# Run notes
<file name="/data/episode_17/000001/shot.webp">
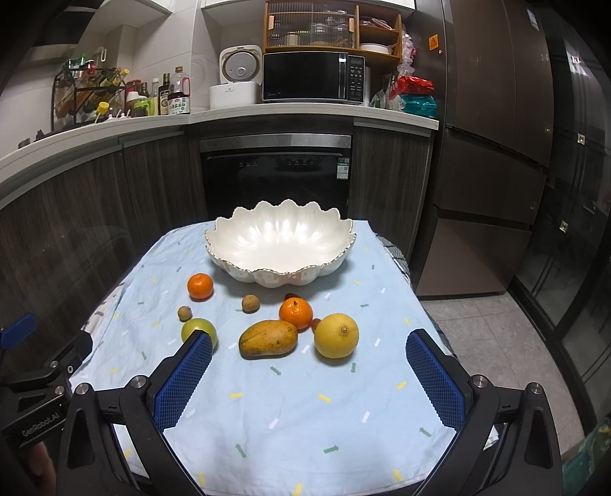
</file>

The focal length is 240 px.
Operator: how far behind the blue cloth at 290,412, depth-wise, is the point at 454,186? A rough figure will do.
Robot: around 55 cm
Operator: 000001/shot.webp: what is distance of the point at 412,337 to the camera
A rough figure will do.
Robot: around 10 cm
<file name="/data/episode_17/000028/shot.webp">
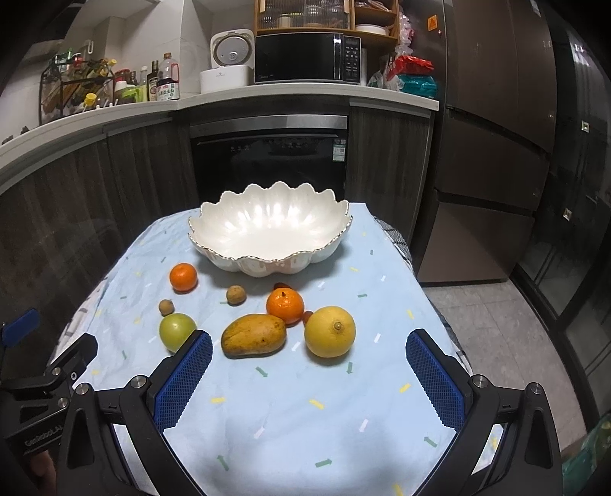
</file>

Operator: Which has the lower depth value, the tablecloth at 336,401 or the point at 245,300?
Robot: the tablecloth at 336,401
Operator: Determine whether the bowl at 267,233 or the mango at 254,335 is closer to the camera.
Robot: the mango
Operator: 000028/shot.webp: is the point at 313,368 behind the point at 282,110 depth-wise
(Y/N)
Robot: N
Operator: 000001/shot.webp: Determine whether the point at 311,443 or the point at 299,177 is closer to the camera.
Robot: the point at 311,443
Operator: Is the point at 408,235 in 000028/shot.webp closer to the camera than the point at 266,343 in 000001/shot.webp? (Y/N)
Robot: N
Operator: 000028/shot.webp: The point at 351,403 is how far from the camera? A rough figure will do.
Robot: around 20 cm
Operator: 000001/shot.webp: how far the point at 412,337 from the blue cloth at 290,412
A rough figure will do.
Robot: around 18 cm
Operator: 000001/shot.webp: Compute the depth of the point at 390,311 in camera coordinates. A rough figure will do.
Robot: around 35 cm
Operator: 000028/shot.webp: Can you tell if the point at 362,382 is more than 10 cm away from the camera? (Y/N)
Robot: Y
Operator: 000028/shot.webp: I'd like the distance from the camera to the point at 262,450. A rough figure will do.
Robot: around 16 cm
